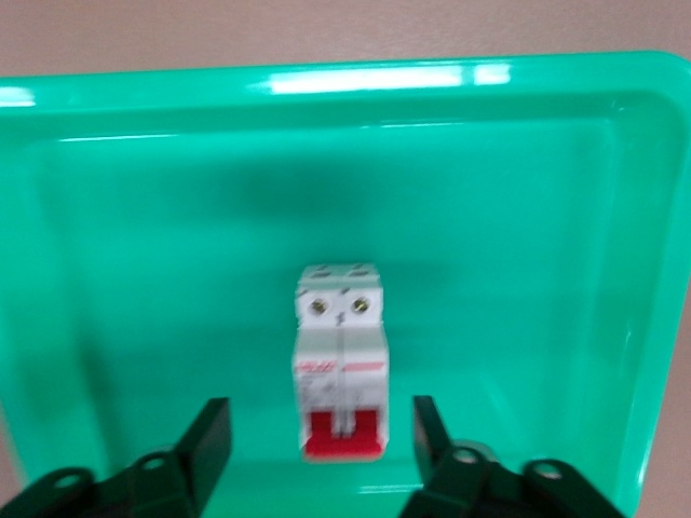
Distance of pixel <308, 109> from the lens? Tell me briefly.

17.5 cm, roughly.

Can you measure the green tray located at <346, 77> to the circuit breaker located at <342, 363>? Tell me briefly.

Looks like 11.0 cm.

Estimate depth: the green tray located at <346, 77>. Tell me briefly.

I'd estimate 16.1 cm.

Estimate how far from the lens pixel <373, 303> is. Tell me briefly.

Maybe 17.6 cm.

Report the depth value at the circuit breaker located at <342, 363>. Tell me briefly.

Looks like 15.9 cm.

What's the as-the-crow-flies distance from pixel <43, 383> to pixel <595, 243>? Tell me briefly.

roughly 29.4 cm

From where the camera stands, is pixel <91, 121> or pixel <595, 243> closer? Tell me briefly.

The nearer one is pixel <91, 121>.

